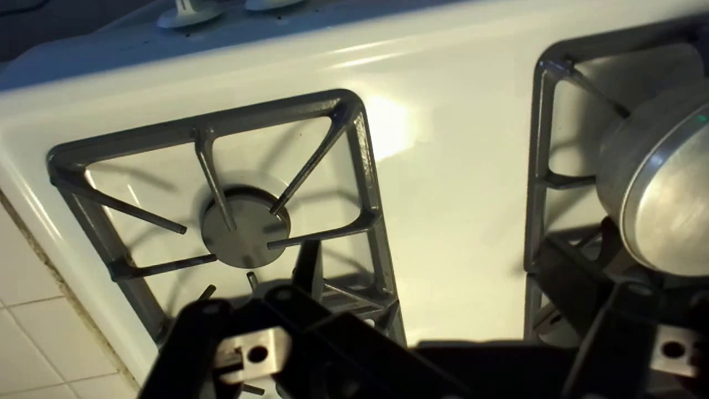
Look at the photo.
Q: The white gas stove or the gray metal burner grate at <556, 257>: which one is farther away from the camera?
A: The white gas stove.
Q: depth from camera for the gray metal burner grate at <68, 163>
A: 33.1 cm.
